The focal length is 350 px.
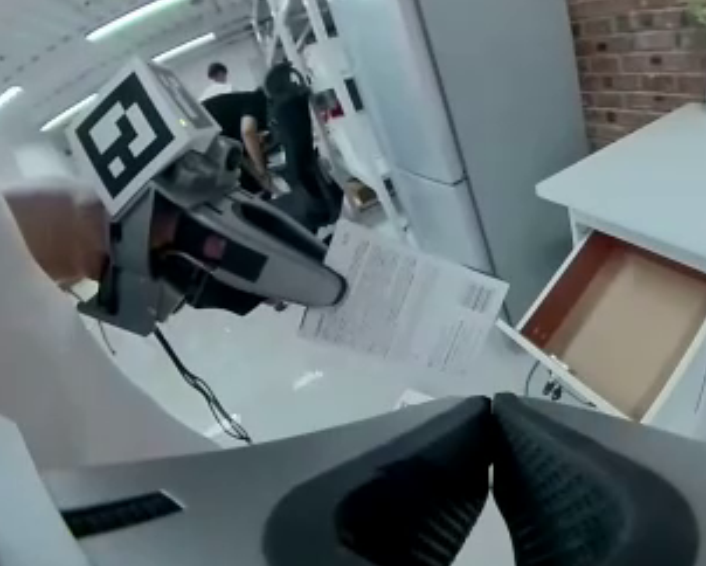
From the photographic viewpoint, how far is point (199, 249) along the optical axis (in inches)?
8.76

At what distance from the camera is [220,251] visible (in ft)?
0.729

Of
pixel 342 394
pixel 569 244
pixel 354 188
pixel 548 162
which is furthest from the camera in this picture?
pixel 354 188

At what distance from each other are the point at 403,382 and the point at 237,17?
4.712 metres

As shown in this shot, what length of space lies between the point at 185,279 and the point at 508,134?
1.004 metres

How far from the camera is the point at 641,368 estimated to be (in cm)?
50.5

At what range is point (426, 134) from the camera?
95.0 centimetres

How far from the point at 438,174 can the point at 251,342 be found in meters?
1.660

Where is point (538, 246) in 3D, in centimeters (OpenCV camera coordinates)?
(67.2, -12.0, 117.6)

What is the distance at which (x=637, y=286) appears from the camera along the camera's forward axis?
57.8 cm

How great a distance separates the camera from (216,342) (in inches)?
96.16

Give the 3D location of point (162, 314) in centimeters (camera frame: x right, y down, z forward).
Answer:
(-12.9, 2.3, 24.9)

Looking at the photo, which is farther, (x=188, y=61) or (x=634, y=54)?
(x=188, y=61)

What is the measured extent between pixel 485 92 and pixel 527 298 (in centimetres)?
80.6

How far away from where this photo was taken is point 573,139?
1.008 metres

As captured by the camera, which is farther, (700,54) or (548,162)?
(548,162)

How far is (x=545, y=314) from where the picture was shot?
660 millimetres

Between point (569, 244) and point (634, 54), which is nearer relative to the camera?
point (634, 54)

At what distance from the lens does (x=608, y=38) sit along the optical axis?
757mm

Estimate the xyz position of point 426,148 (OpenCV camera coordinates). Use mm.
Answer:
(204, -401, 1001)

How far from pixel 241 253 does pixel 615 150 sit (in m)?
0.741

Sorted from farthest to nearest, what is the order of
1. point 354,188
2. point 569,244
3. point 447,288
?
point 354,188, point 569,244, point 447,288

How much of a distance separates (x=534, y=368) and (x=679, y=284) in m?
0.800
